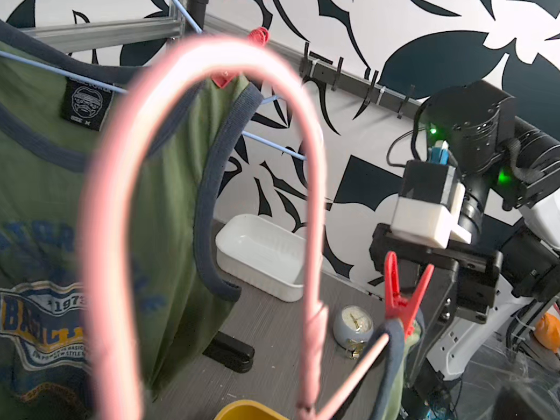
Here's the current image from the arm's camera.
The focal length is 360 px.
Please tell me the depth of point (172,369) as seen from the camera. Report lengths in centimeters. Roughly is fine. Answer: 49
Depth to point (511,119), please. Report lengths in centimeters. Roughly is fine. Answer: 29
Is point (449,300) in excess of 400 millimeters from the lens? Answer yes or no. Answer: no
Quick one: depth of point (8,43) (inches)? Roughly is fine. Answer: 12
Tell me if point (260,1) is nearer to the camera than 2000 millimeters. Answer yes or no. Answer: yes
